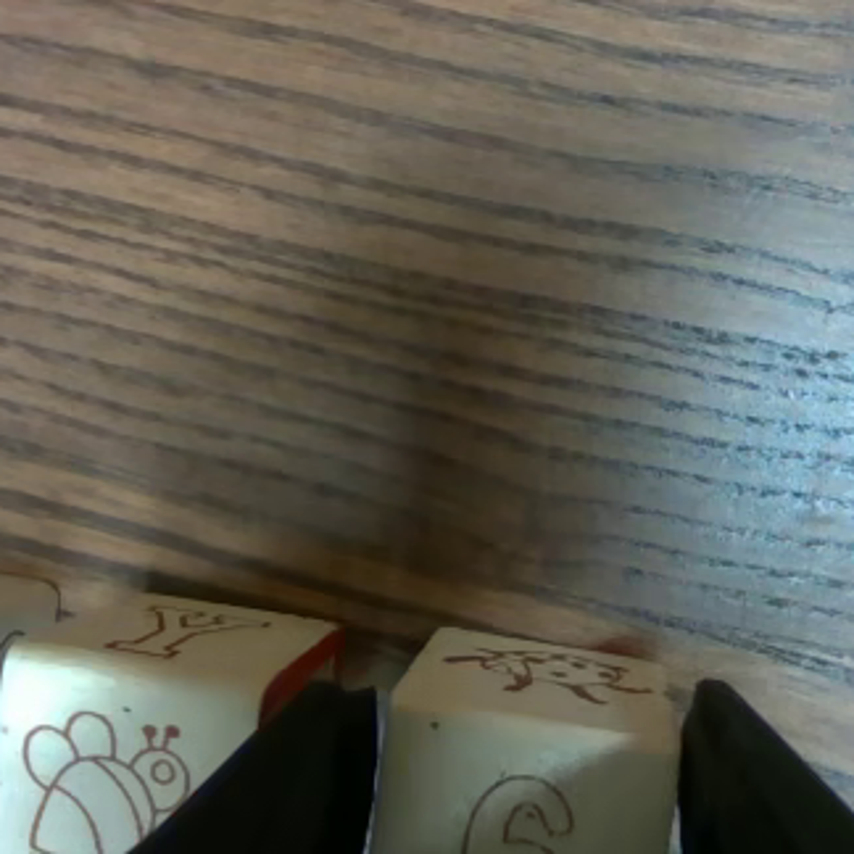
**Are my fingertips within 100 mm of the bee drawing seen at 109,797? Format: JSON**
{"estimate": true}

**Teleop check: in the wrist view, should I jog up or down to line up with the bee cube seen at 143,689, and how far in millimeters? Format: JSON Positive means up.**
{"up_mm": 7}

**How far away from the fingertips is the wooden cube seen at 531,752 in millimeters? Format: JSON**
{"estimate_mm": 10}

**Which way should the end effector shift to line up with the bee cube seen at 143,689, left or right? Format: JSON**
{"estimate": "left"}

